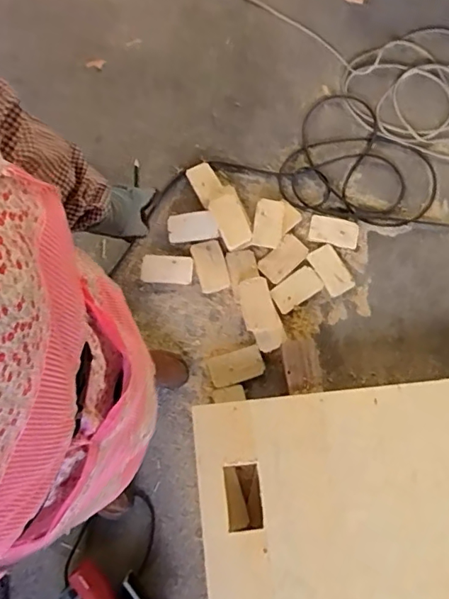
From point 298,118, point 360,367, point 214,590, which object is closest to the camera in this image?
point 214,590

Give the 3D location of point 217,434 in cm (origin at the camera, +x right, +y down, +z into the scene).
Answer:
(-1.6, 32.7, 122.8)

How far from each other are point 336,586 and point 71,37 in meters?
1.638

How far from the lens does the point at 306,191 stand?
1454mm

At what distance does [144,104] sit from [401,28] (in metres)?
0.813

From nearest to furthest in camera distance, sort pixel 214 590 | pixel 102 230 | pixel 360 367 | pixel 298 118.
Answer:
pixel 102 230, pixel 214 590, pixel 360 367, pixel 298 118

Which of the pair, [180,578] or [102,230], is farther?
[180,578]

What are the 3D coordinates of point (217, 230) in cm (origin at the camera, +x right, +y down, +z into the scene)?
(-2.0, -18.7, 138.3)

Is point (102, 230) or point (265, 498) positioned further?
point (265, 498)

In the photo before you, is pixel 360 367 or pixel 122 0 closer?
pixel 360 367

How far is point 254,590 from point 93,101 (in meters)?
1.353

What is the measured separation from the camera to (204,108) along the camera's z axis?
5.022 feet

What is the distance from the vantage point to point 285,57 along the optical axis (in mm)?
1548

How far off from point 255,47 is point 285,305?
81.8 centimetres

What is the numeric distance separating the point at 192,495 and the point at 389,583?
0.482 metres

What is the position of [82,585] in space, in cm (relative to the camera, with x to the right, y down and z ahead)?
(-31.7, 63.7, 113.1)

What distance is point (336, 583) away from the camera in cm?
110.3

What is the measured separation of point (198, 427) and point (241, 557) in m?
0.303

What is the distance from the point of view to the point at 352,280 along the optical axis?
1.383m

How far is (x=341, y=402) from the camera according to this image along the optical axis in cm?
124.2

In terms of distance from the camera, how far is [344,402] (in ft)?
4.075

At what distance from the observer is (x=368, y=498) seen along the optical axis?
1.200m

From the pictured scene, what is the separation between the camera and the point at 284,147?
1485 mm
